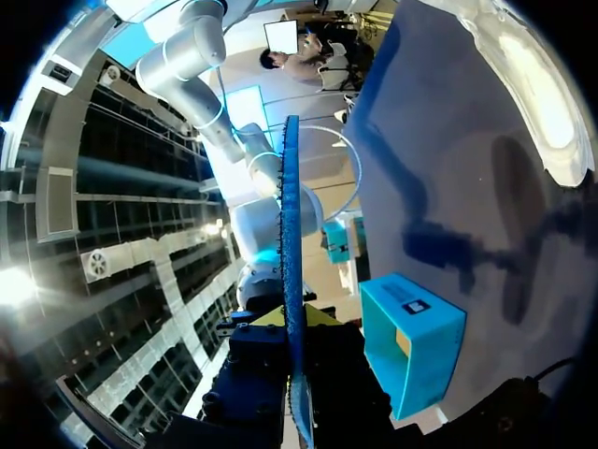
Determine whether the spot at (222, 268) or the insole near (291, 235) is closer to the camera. The insole near (291, 235) is in front.
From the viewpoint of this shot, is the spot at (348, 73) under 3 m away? Yes.
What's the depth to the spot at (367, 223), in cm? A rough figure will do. The camera is 85 cm from the spot at (367, 223).
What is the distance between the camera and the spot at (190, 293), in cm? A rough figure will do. I'd say 457 cm.
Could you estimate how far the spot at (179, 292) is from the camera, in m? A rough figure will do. The spot at (179, 292) sits about 4.21 m away.
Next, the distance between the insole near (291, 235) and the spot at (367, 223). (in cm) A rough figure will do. approx 84 cm
